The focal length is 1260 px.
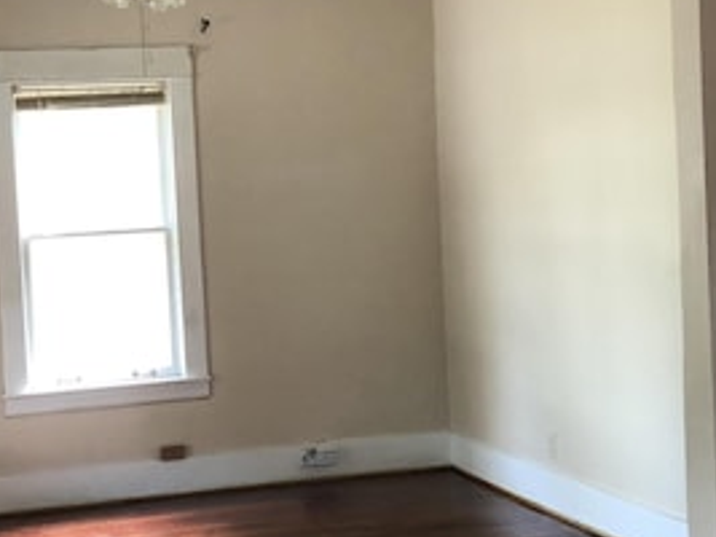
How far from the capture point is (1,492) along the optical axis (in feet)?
18.9

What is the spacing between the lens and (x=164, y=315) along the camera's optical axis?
6.10 metres

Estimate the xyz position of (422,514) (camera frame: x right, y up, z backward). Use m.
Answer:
(0.28, -1.09, -5.70)

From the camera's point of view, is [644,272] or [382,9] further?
[382,9]

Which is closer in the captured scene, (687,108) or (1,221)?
(687,108)

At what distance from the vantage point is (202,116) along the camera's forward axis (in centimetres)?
607

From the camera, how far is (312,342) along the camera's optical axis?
20.8ft

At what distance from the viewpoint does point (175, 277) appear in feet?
19.9

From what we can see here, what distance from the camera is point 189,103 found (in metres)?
6.03

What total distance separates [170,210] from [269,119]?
67cm

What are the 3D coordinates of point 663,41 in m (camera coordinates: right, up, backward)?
(1.10, 0.82, -4.77)

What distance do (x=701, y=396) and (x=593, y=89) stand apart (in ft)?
5.71

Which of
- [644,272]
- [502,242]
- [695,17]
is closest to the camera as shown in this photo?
[695,17]

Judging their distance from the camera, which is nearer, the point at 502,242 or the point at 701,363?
the point at 701,363

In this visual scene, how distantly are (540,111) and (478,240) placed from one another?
2.78 ft

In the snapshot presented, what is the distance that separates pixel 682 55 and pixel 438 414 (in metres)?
3.10

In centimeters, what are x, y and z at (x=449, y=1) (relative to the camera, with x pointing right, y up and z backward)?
(44, 131, -633)

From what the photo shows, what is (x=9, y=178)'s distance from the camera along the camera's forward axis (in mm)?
5701

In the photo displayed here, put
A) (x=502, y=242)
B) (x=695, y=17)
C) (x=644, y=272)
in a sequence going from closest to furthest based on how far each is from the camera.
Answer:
(x=695, y=17)
(x=644, y=272)
(x=502, y=242)

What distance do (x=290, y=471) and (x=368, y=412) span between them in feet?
1.65

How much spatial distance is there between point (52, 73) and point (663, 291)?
2.86 m

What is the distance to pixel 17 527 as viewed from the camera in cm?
556

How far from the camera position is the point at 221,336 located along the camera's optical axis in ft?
20.2
